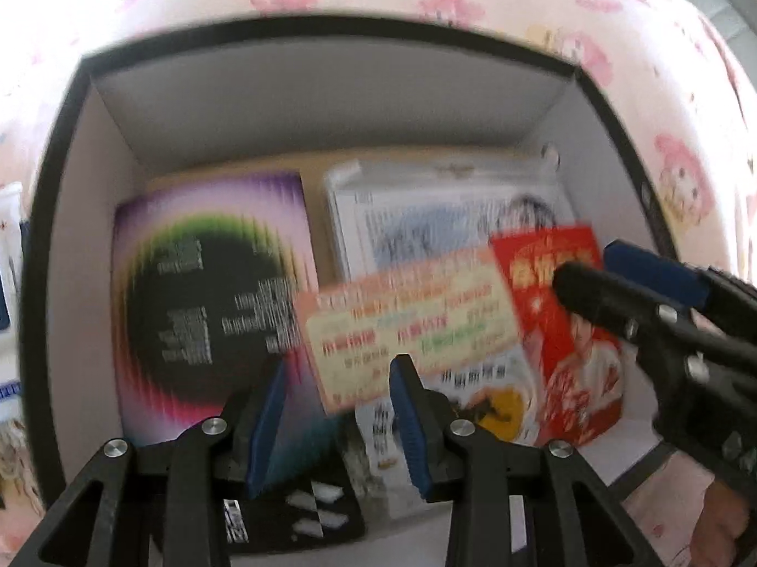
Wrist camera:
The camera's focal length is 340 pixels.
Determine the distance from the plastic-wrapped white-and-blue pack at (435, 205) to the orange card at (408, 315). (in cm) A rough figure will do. About 7 centimetres, straight-line.
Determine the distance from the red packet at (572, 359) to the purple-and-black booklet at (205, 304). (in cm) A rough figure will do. About 20 centimetres, straight-line.
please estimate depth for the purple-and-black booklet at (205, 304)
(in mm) 149 millimetres from the camera.
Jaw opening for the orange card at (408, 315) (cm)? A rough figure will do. My estimate is 5 centimetres.
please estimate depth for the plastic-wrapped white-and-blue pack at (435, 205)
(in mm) About 182 millimetres from the camera.
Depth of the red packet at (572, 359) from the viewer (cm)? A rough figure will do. It's roughly 16 centimetres from the lens.
